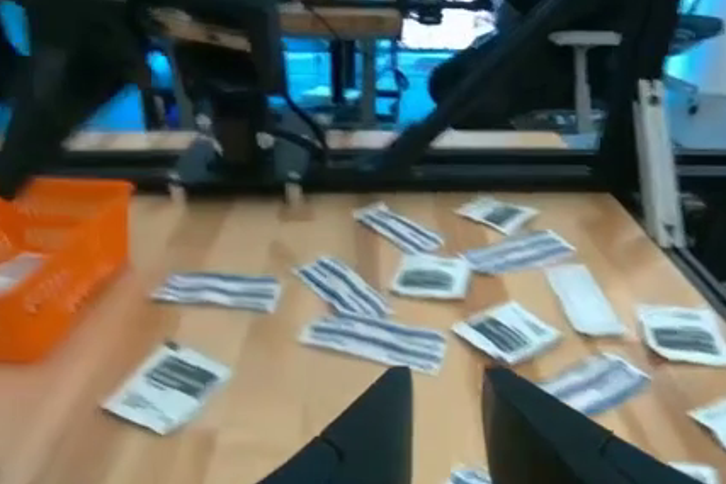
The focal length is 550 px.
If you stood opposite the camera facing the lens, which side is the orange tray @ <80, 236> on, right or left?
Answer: right
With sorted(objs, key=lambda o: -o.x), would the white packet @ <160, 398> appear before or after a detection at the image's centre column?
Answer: after
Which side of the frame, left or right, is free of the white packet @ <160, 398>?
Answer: right
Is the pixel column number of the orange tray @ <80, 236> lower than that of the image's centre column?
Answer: yes
